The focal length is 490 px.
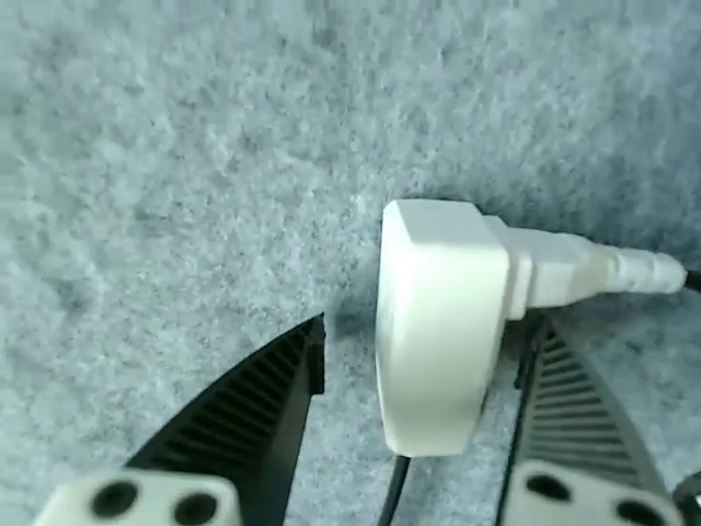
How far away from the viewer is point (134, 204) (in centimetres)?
10.7

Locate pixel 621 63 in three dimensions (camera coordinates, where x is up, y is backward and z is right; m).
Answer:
(0.038, -0.094, 0.051)

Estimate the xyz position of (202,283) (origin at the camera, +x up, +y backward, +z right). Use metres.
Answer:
(-0.004, -0.116, -0.035)

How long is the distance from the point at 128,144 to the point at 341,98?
1.73 inches

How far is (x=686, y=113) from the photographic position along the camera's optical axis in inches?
3.86

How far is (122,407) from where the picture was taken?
0.435 ft

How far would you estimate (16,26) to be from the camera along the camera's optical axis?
0.090m

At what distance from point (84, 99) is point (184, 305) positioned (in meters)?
0.049

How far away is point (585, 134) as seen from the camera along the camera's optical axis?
3.94 inches

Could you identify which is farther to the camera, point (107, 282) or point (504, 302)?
point (107, 282)

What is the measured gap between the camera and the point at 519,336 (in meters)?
0.122

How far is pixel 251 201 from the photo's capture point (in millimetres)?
107

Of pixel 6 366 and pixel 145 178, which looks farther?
pixel 6 366

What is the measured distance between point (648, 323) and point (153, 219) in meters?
0.118

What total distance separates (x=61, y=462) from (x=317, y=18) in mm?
137

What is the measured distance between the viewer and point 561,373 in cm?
9.9
